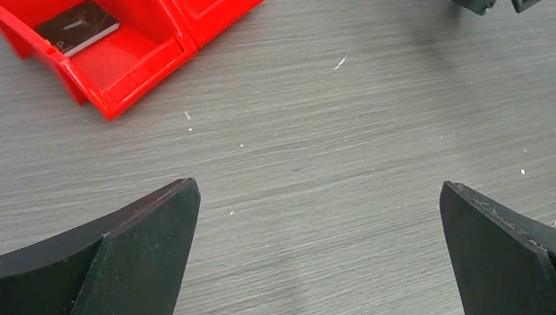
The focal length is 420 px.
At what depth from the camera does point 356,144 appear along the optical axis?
0.442 meters

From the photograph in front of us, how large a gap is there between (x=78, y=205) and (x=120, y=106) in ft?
0.322

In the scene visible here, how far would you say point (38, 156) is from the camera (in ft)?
1.401

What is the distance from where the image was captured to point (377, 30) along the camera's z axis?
0.520 meters

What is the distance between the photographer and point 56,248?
0.302 ft

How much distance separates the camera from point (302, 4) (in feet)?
1.759

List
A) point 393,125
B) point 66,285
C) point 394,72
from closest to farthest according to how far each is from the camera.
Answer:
point 66,285 → point 393,125 → point 394,72

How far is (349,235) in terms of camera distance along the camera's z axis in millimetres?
396

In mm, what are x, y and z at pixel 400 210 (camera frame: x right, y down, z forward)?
(122, 53, 408)

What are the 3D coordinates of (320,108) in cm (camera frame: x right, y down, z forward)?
(4.8, -5.5, 46.2)

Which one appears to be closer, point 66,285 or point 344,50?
point 66,285

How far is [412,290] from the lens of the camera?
0.373 m

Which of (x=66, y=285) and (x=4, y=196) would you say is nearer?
(x=66, y=285)

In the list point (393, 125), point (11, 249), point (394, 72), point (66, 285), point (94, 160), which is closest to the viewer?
point (66, 285)

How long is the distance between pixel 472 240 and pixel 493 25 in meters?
0.523

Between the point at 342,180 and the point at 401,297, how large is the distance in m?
0.124

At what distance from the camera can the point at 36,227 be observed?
395mm

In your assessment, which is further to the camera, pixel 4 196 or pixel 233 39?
pixel 233 39

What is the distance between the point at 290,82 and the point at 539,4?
39.7 cm

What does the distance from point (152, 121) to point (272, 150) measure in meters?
0.127

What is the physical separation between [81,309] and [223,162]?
13.55 inches

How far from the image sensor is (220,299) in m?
0.369

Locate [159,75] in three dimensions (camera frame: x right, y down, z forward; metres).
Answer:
(-0.118, -0.084, 0.437)
